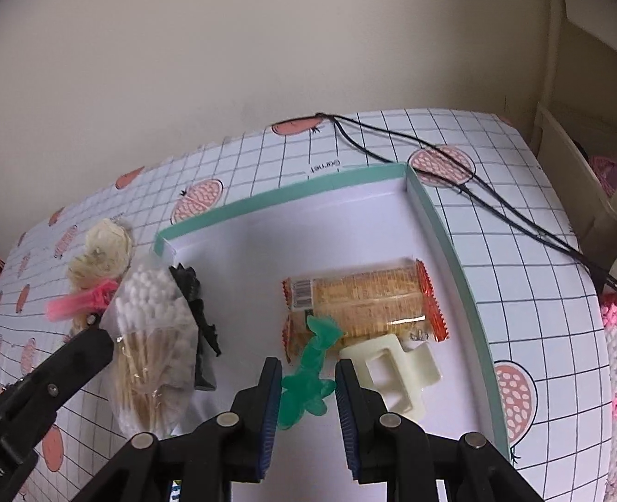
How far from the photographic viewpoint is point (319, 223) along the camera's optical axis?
0.230 metres

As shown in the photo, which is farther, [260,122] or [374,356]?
[260,122]

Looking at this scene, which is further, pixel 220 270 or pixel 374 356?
pixel 220 270

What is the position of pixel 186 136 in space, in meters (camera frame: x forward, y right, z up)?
(0.411, -0.196, 0.195)

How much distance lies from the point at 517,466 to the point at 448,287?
0.431 feet

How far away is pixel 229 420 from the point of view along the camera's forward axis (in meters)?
0.070

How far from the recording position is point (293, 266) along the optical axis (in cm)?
21.4

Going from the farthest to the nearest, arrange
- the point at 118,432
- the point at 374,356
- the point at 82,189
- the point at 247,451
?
1. the point at 82,189
2. the point at 118,432
3. the point at 374,356
4. the point at 247,451

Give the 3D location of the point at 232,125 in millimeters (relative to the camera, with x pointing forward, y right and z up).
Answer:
(402, -116, 198)

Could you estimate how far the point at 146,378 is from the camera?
10.6 cm

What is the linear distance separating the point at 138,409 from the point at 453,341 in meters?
0.183

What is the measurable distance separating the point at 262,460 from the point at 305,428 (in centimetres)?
10.2

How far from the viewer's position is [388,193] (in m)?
0.232

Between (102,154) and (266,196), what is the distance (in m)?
0.432

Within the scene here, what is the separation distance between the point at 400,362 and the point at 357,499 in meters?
0.090

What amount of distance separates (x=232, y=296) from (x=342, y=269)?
8.6 centimetres

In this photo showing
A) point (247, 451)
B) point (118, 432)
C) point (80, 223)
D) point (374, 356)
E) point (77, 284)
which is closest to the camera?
point (247, 451)

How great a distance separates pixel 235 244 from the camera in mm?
240

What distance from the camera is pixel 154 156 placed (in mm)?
434

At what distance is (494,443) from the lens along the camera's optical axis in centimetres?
10.4

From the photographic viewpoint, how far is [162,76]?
32.0cm

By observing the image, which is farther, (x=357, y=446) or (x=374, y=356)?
(x=374, y=356)

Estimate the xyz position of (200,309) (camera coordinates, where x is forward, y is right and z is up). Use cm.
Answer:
(19.1, -7.8, -4.0)
